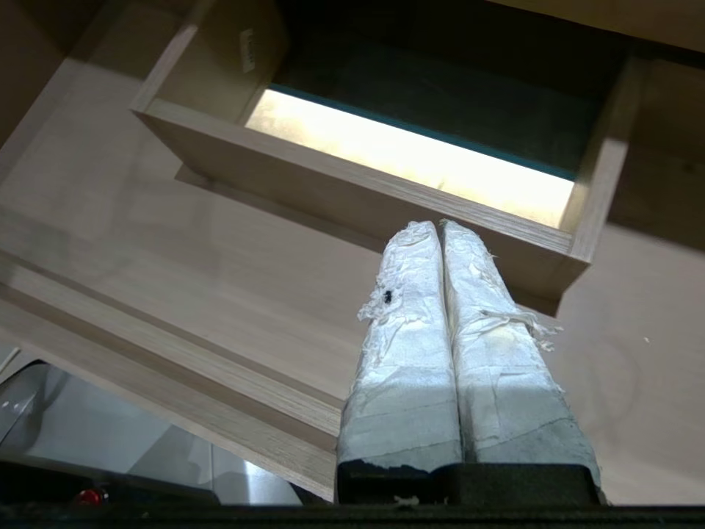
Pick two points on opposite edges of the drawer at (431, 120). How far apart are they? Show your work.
Actual size: about 41.1 cm
Edges: (181, 29), (615, 187)
Size in the image = sqrt((615 - 181)^2 + (187 - 29)^2) = 462 px
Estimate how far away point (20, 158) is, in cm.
55.5
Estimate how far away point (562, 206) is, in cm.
51.0
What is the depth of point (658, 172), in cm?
48.8
